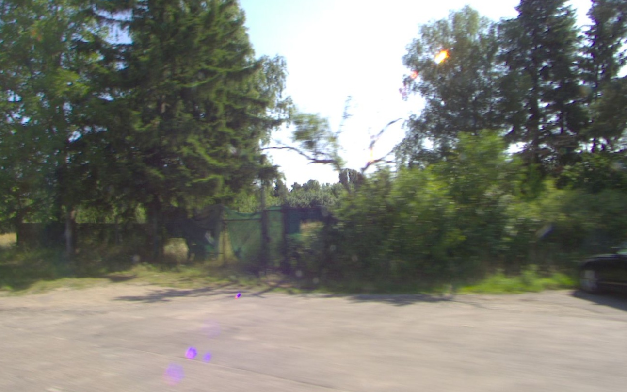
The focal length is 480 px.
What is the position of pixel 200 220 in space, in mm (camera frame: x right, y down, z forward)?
(-4019, 836, 16767)

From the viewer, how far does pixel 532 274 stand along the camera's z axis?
12599mm

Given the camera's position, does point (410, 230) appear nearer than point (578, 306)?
No

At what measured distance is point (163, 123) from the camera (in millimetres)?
16951

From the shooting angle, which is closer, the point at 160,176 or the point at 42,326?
the point at 42,326

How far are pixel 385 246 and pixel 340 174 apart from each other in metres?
2.61

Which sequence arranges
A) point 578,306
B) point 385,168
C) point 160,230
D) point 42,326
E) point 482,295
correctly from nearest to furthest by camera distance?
point 42,326 → point 578,306 → point 482,295 → point 385,168 → point 160,230

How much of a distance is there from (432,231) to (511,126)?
24.9 meters

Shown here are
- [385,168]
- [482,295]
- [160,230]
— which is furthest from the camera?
[160,230]

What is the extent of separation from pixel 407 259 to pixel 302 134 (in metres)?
4.57

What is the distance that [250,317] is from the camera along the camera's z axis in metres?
8.86

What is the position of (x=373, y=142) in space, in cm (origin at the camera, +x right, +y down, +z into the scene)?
(178, -153, 1462)

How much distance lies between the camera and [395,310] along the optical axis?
31.4ft

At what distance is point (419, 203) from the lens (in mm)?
13091

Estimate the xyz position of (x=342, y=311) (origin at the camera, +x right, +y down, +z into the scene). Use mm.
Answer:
(563, 2208, 9397)

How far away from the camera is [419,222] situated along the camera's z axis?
43.5 feet

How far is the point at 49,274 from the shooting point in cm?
1396

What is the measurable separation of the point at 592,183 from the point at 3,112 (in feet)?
96.2

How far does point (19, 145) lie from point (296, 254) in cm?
974

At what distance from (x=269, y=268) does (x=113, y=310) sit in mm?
5933

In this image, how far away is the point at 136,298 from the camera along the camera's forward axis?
35.5 ft

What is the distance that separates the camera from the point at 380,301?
35.1 feet

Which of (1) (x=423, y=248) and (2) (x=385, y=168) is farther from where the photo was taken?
(2) (x=385, y=168)
